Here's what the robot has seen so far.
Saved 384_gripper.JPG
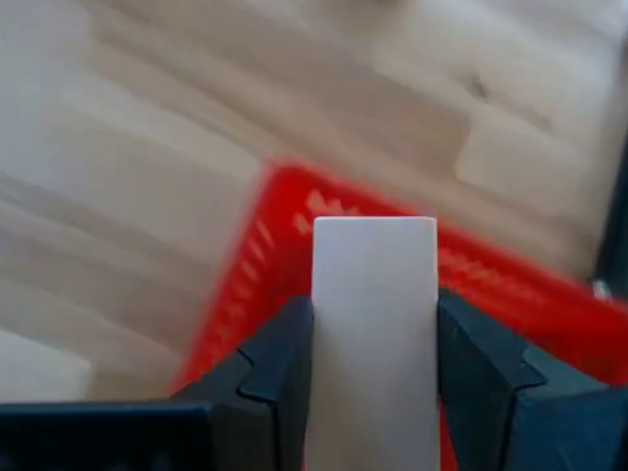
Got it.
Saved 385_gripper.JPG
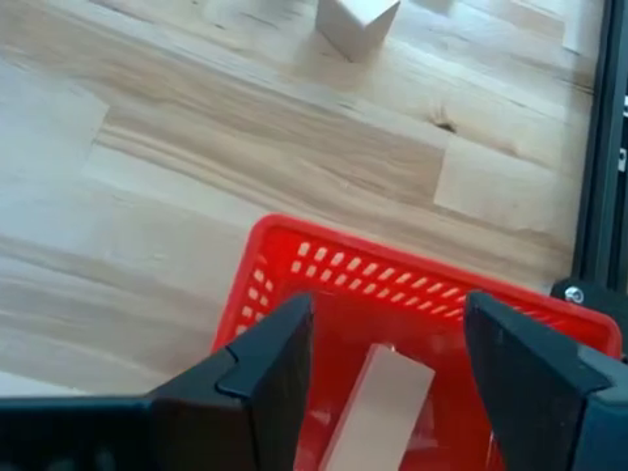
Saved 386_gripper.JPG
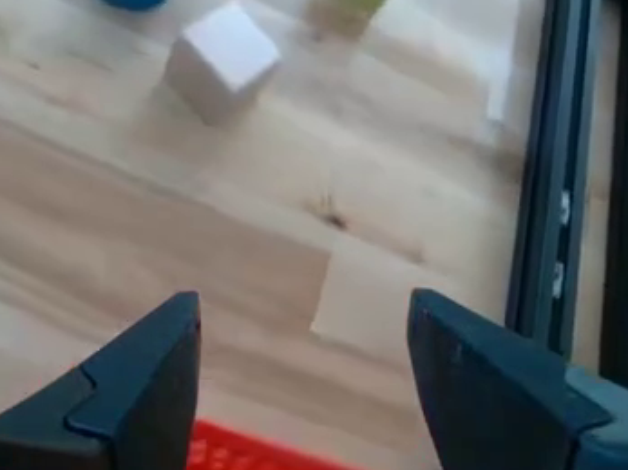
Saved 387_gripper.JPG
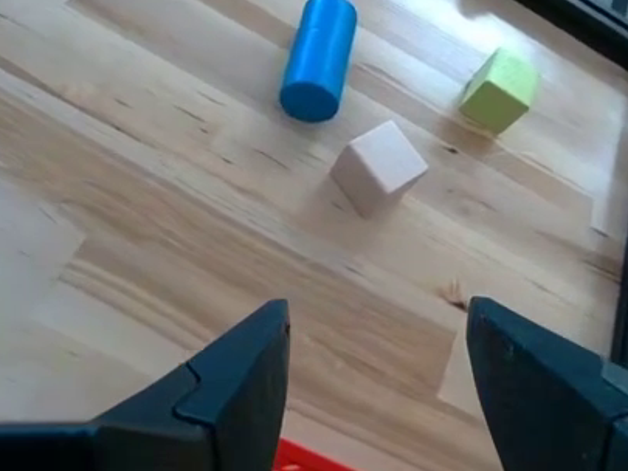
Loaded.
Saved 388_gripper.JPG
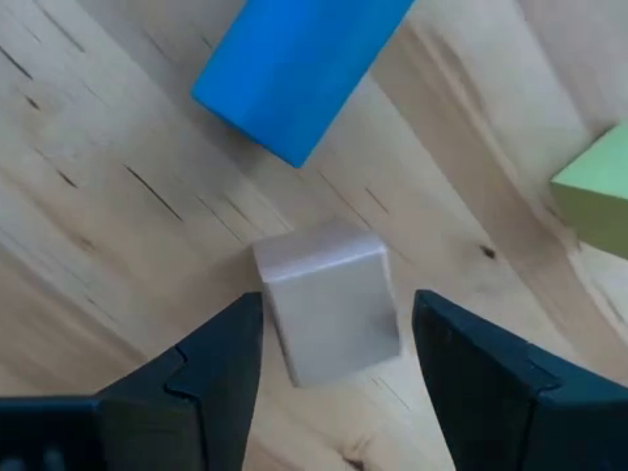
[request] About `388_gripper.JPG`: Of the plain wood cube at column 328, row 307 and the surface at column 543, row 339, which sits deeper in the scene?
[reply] the surface at column 543, row 339
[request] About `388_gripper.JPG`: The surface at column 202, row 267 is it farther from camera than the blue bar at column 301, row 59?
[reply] yes
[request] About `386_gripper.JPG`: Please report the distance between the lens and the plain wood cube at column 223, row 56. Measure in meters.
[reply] Around 0.215 m.
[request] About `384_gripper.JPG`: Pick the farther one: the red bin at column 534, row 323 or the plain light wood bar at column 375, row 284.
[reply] Farther: the red bin
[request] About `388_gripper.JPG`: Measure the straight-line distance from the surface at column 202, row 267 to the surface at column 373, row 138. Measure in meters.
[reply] About 0.060 m.
